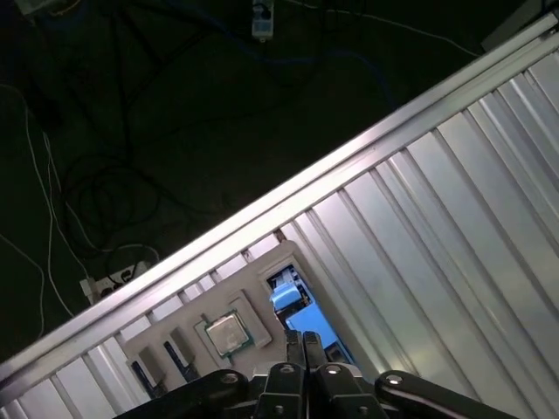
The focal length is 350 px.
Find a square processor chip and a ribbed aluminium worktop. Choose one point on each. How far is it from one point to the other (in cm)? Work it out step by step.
Square processor chip: pixel (229, 333), depth ~ 33.9 cm
Ribbed aluminium worktop: pixel (454, 227), depth ~ 36.5 cm
Offset across the image ~ 25.7 cm
Depth offset = 36.5 - 33.9 = 2.6 cm
Straight-line distance = sqrt(offset across the image**2 + depth offset**2) = sqrt(25.7**2 + 2.6**2) = 25.8 cm
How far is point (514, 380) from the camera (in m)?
0.358
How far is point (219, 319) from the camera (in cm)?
33.9
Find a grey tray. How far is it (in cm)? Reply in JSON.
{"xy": [254, 298], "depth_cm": 35.1}
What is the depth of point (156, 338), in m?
0.350
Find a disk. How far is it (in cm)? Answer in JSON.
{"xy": [288, 299], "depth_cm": 19.9}
